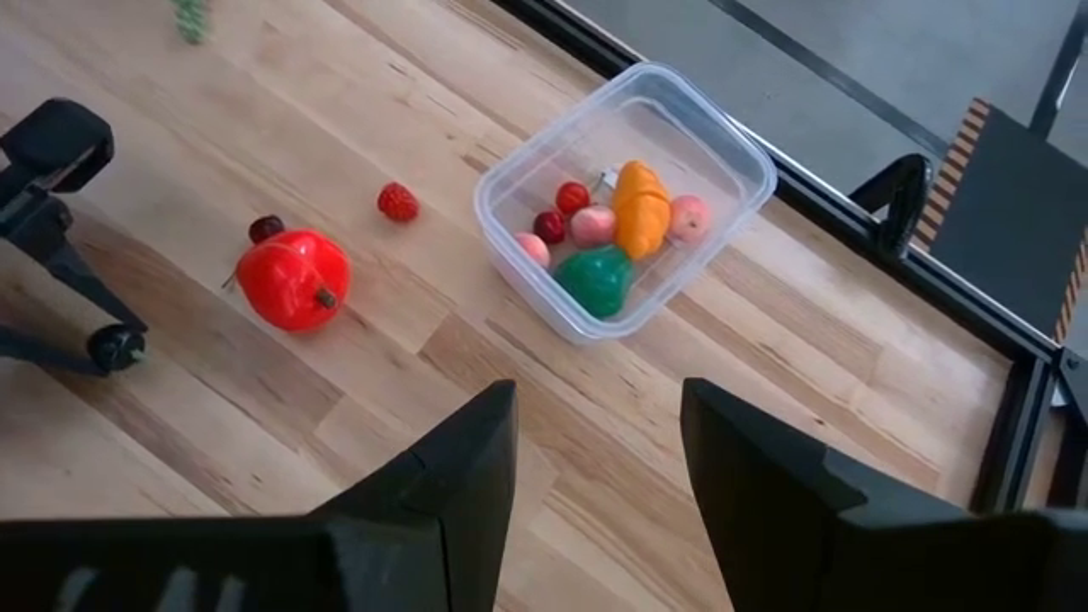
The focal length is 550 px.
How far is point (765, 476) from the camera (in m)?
0.072
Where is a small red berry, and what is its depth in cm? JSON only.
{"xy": [398, 204], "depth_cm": 36.8}
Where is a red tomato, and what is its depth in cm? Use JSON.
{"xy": [293, 272], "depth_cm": 30.6}
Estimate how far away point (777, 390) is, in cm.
39.4
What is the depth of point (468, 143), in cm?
41.3
